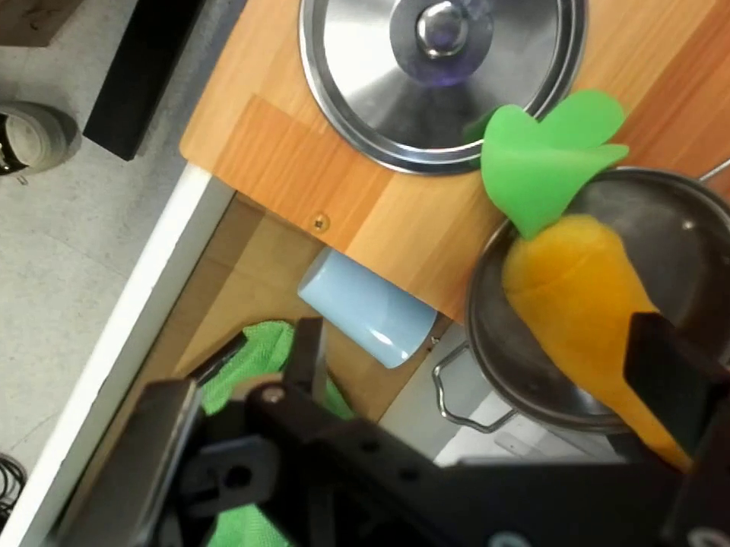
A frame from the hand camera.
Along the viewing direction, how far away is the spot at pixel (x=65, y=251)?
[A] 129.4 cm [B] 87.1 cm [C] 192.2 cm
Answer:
[B]
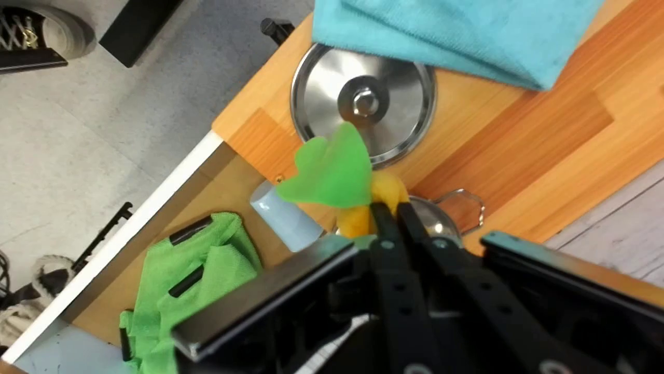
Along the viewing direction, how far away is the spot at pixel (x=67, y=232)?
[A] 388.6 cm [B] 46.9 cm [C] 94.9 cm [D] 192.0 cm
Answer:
[C]
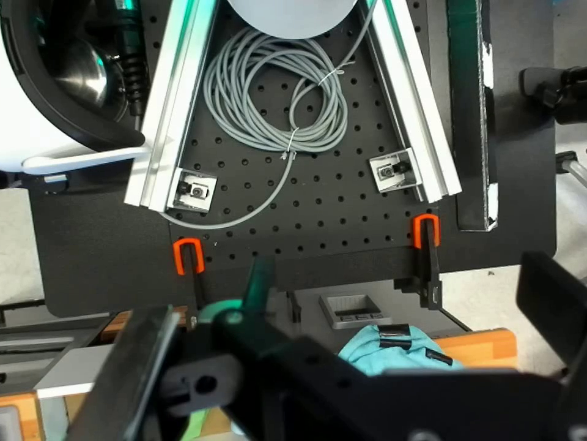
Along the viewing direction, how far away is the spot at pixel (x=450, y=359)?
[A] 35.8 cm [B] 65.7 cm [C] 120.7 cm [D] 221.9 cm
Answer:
[B]
